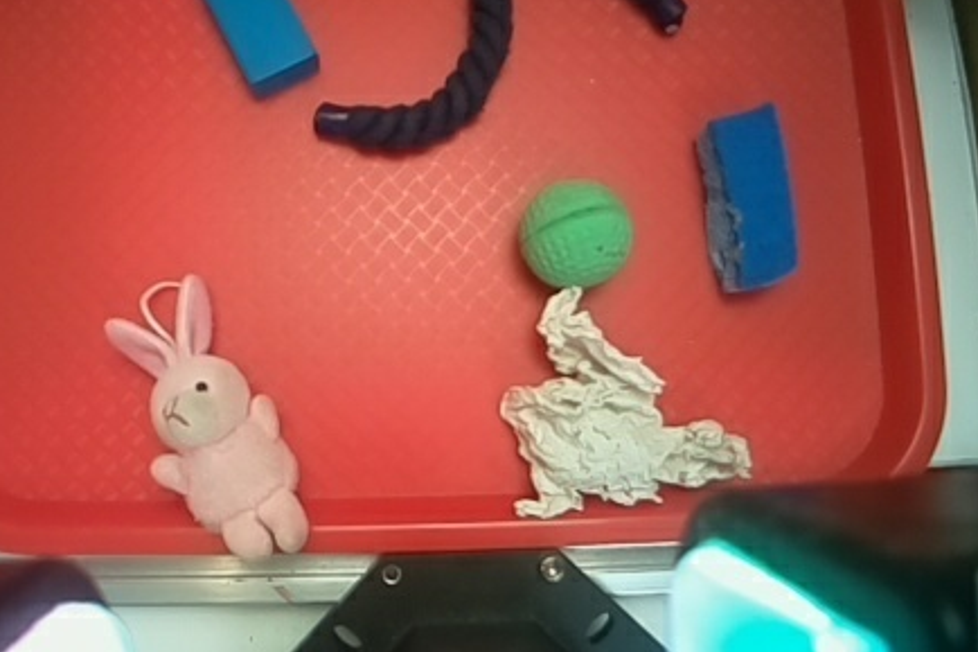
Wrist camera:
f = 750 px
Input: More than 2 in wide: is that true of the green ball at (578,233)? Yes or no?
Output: no
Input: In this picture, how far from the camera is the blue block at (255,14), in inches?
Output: 11.2 in
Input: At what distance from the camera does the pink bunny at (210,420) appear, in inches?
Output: 9.8 in
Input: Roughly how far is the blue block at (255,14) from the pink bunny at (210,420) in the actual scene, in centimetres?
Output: 15.7 cm
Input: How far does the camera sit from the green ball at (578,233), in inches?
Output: 10.2 in
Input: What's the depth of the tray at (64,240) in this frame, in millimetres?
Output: 286 mm
